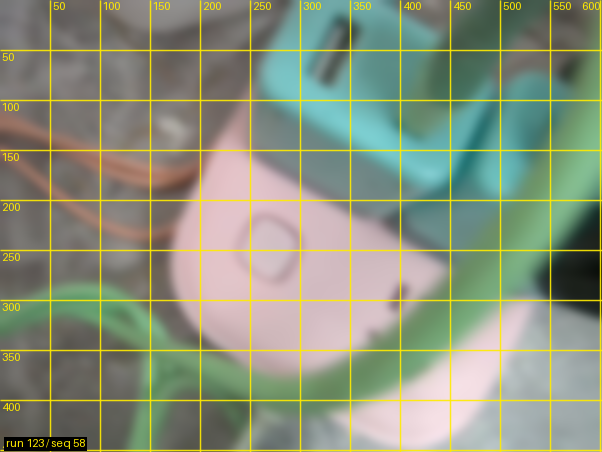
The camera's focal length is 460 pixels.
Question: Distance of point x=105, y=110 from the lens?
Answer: 15.6 cm

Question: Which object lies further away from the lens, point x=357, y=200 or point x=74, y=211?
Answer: point x=74, y=211

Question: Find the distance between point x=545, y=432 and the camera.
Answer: 16.4 cm

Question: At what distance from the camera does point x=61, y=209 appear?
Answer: 15.0 cm

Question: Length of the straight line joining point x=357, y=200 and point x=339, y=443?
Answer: 8.3 cm

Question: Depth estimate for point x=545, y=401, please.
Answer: 16.5 cm

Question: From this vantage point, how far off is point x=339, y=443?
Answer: 15.3 cm

